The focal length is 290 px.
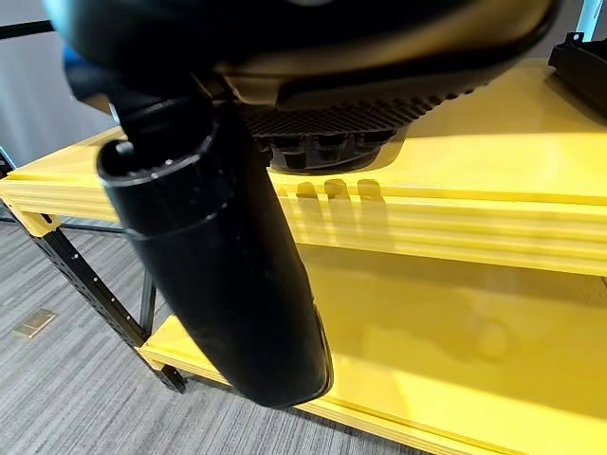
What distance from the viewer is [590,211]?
13.2 centimetres

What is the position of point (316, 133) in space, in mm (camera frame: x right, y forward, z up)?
(3, 81, 29)

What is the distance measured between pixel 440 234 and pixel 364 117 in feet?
0.38

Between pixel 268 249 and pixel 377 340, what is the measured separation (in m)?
0.42

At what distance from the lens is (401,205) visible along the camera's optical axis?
0.16 meters

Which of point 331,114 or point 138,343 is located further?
point 138,343

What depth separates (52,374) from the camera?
91.6 centimetres

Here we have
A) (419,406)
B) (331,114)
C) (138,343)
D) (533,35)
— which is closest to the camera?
(533,35)

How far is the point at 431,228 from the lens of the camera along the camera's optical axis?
16.2 cm

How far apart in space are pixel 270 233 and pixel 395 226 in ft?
0.40

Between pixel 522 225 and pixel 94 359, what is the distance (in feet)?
3.95

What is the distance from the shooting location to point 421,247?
170mm

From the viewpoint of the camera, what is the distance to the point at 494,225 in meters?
0.15

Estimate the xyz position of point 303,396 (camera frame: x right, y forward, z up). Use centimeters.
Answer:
(0.0, 7.8, -4.4)

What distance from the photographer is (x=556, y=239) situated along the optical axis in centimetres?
14.2

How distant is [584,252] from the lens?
14.0cm

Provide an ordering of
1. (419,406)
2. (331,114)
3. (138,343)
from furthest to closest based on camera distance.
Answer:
(138,343)
(419,406)
(331,114)

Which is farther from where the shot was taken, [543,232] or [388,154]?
[388,154]

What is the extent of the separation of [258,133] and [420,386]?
0.41 metres

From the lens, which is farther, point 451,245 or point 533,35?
point 451,245

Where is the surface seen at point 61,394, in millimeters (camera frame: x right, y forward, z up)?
(-724, 838, -471)

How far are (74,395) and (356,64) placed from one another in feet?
3.77

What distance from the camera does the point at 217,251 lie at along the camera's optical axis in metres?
0.06
